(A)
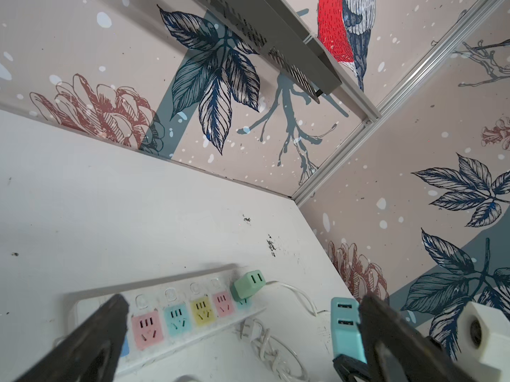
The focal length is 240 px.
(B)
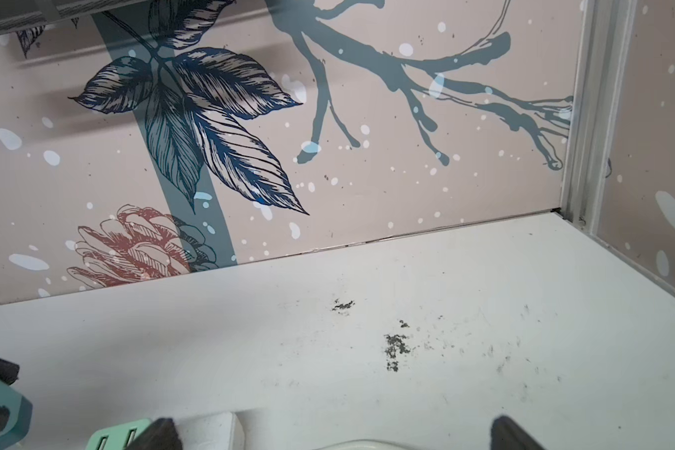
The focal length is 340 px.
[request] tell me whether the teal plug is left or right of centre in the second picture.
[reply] Left
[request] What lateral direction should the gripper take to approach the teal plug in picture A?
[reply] Right
